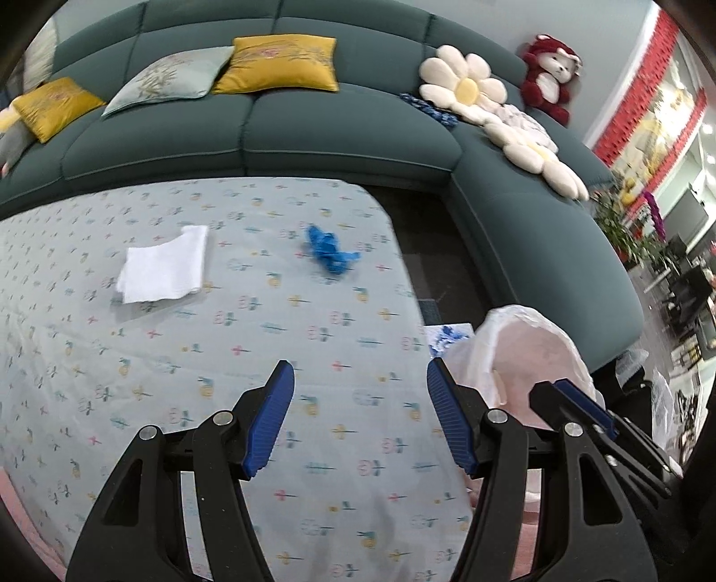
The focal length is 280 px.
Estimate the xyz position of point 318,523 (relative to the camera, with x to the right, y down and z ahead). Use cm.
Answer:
(-3.4, 19.5, 16.8)

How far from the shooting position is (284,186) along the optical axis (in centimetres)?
38.6

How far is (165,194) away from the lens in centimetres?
32.6

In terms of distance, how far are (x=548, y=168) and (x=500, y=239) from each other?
0.428m

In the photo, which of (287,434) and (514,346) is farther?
(514,346)

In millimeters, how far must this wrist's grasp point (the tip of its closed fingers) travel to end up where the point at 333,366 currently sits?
132

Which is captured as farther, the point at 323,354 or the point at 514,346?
the point at 514,346

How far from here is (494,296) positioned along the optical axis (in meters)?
0.694

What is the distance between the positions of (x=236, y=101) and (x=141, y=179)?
38.2cm

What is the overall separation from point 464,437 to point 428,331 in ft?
1.739

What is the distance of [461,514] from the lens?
0.624ft

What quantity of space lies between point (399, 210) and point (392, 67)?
0.696m

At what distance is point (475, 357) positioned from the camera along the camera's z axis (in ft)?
0.847

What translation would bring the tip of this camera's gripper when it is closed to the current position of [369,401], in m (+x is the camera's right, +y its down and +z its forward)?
(0.010, 0.068, 0.113)

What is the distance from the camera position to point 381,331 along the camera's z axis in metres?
0.288

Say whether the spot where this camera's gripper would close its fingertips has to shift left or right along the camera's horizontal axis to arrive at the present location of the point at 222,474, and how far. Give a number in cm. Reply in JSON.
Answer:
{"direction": "left", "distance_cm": 3.5}

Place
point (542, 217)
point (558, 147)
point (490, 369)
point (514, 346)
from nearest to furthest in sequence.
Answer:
1. point (490, 369)
2. point (514, 346)
3. point (542, 217)
4. point (558, 147)

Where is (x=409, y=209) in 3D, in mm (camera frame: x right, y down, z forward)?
(222, -359, 1159)

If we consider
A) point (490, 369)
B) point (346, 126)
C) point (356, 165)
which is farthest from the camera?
point (356, 165)

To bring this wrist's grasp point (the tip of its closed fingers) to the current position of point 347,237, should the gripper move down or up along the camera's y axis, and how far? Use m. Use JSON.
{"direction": "up", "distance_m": 0.105}

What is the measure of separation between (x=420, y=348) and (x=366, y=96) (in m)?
0.916

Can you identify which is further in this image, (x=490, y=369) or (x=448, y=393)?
(x=490, y=369)

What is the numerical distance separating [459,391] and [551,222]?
0.771m

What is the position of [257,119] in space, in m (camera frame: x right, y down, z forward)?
(-0.286, -0.486, 0.634)

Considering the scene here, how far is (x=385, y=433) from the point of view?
0.228 metres

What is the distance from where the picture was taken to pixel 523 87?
1.092 m

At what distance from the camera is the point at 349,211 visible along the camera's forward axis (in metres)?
0.384
